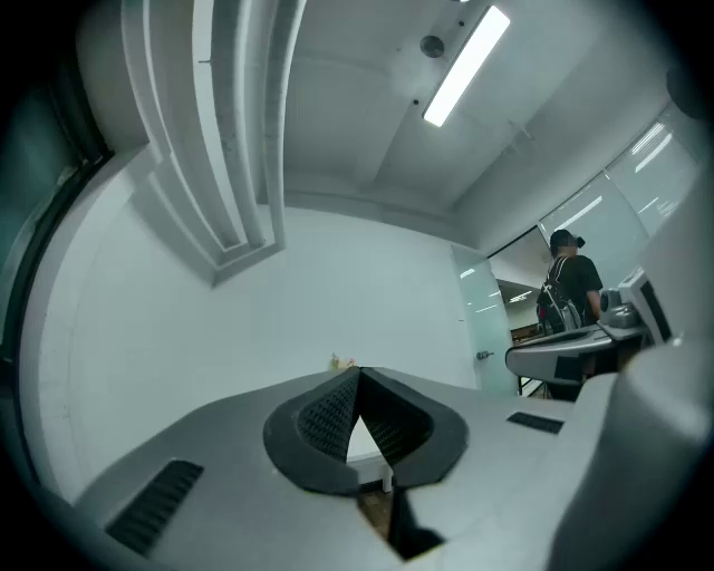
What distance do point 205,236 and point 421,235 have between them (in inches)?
87.21

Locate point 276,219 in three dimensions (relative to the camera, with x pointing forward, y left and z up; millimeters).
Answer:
(1089, 590, 468)

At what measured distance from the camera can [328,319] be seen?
126.1 cm

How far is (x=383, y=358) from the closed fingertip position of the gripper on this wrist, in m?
1.287

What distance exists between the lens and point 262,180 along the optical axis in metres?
1.716

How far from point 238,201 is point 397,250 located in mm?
1513

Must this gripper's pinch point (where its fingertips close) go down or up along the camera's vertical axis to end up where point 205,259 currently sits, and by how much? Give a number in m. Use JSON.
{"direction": "up", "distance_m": 0.238}

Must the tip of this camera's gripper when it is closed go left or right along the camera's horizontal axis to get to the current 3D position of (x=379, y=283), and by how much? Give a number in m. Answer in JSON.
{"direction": "right", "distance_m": 0.187}

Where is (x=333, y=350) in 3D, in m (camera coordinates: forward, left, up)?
(1.177, 0.188, -0.488)

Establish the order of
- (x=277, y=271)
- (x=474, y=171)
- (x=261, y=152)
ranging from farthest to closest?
(x=474, y=171), (x=261, y=152), (x=277, y=271)

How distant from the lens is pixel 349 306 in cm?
136.0

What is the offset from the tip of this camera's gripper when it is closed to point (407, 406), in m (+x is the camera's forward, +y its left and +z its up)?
(-0.048, -0.013, 0.000)

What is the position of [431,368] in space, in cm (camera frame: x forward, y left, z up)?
(134.7, -64.8, -75.6)

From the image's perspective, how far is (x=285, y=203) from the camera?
1748 mm

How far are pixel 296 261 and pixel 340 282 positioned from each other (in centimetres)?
42.3

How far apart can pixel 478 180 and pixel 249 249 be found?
3476 mm

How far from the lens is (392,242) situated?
1.814 meters

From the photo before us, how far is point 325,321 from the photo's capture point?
4.096 feet

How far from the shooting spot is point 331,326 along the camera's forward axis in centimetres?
124.8

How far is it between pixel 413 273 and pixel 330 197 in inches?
55.37

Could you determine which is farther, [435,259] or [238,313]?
[435,259]

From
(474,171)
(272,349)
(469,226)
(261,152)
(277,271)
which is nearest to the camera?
(272,349)

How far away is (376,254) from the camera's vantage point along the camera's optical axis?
166.9 centimetres

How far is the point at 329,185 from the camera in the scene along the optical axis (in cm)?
207.7

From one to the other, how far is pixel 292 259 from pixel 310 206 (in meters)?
0.840

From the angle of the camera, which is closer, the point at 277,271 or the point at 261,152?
the point at 277,271

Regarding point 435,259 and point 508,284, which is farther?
point 508,284
